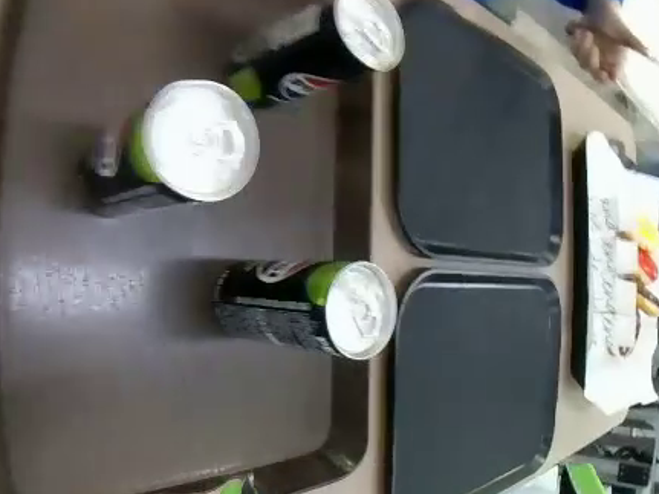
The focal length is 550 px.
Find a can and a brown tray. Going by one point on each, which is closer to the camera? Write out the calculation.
Can: at (335, 308), depth ≈ 27.6 cm
Brown tray: at (121, 403), depth ≈ 30.5 cm
Comparison: 27.6 < 30.5
Closer to the camera: can
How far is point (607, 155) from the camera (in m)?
0.799
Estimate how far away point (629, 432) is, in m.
2.456
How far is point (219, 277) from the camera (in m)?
0.353
